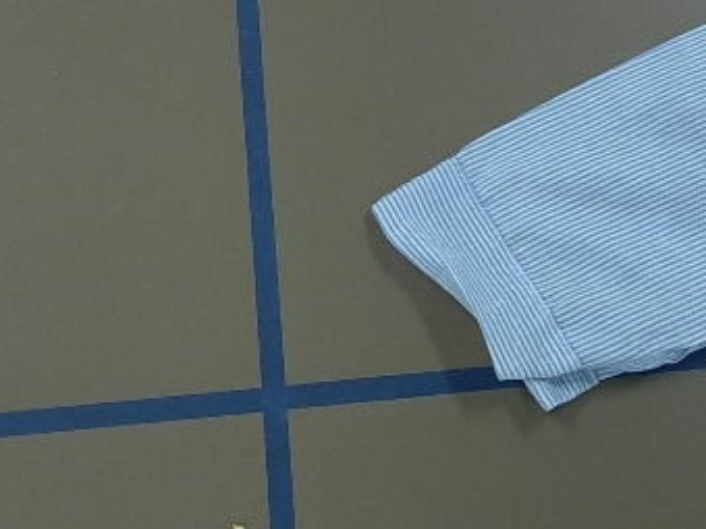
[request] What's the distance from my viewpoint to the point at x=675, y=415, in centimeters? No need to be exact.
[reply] About 40 cm.
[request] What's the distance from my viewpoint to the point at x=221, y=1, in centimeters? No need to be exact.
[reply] About 44 cm.
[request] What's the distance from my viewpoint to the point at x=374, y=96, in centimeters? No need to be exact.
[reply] About 43 cm.
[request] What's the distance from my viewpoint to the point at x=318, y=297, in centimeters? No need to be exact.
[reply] About 41 cm.
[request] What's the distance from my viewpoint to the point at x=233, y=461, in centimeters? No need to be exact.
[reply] About 40 cm.
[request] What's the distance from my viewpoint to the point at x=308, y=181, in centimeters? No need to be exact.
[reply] About 42 cm.
